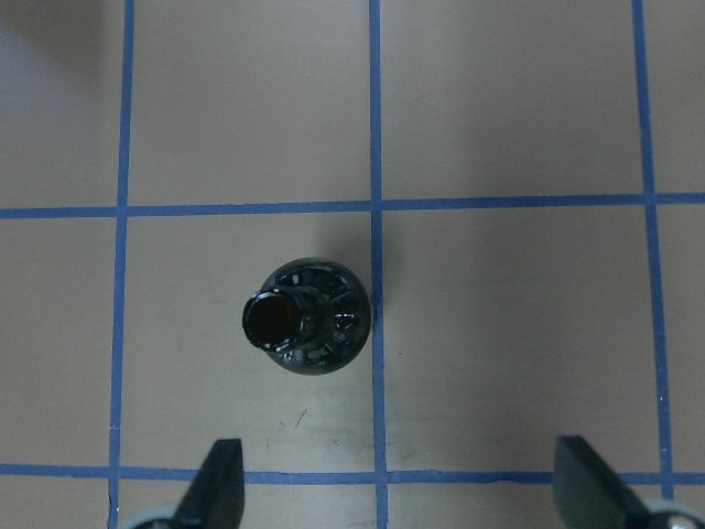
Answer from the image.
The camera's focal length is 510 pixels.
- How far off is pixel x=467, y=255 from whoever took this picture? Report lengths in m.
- About 0.453 m.
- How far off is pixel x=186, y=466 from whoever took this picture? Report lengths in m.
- About 0.454 m.
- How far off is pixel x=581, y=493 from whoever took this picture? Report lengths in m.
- About 0.128 m.
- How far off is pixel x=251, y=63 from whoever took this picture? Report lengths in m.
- About 0.481 m.
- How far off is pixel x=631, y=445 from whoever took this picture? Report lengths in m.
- About 0.432 m.
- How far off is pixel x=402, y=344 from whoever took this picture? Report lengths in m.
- About 0.451 m.
